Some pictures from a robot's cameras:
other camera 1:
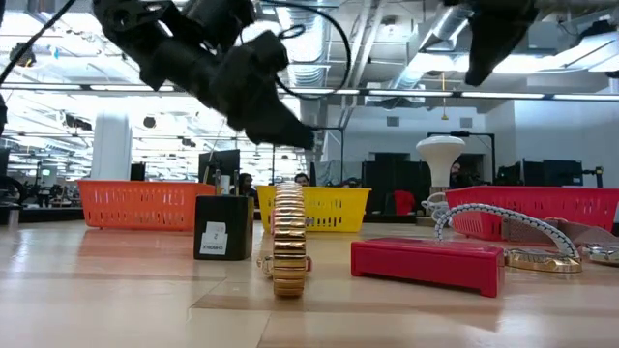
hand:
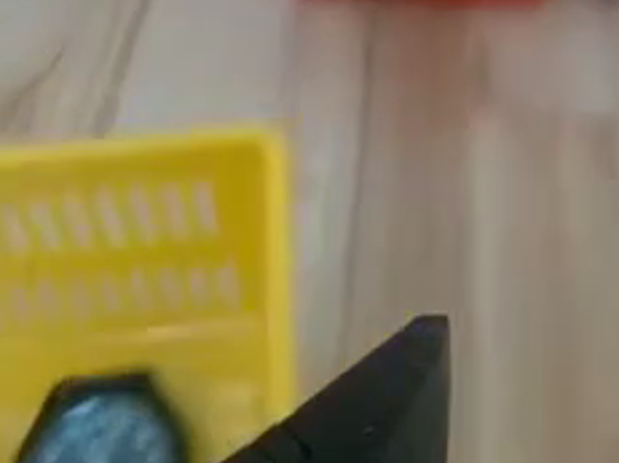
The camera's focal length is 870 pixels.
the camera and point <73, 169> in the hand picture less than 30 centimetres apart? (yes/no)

Yes

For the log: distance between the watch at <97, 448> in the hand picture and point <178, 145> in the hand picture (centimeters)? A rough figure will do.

7

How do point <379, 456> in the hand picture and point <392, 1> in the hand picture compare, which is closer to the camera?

point <379, 456> in the hand picture

